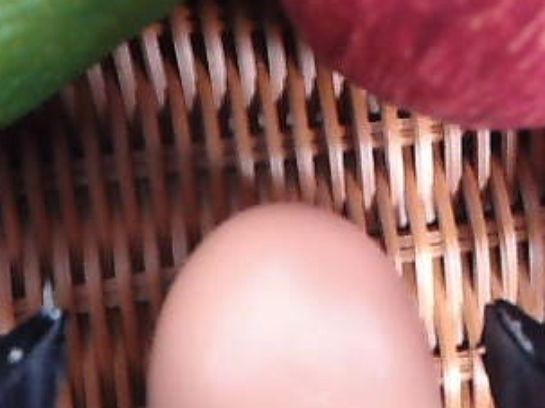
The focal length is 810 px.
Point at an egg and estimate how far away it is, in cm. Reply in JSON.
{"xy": [294, 394], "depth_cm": 10.7}
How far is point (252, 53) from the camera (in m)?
0.14
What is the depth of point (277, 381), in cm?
10.8
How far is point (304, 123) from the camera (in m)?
0.14
